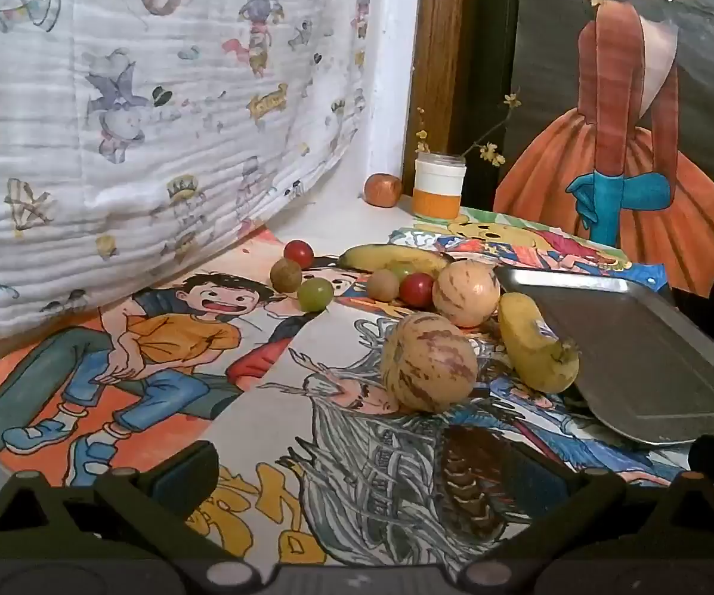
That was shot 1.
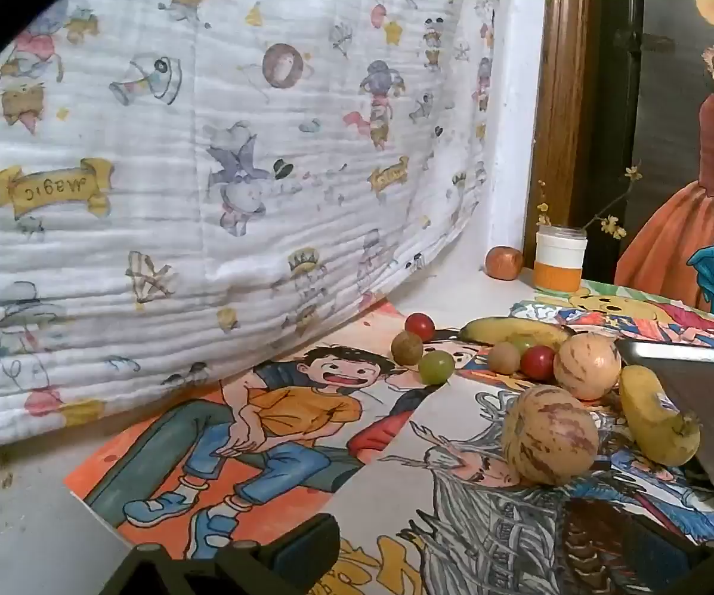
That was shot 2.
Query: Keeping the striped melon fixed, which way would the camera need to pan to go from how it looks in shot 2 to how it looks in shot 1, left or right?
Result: Right
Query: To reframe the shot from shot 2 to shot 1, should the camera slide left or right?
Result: Right
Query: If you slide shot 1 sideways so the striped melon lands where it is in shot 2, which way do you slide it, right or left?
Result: Right
